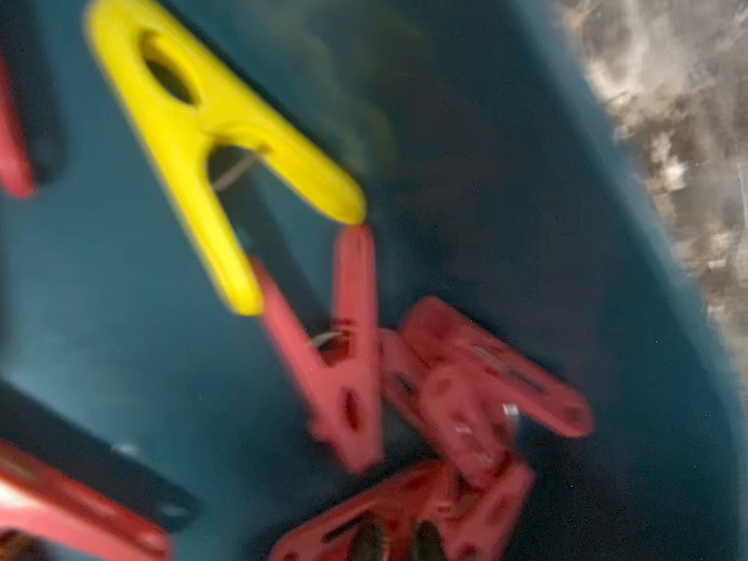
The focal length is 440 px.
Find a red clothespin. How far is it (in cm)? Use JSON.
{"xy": [337, 374], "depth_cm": 10.3}
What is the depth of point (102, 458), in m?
0.09
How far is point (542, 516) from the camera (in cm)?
14.1
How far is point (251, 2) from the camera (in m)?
0.08
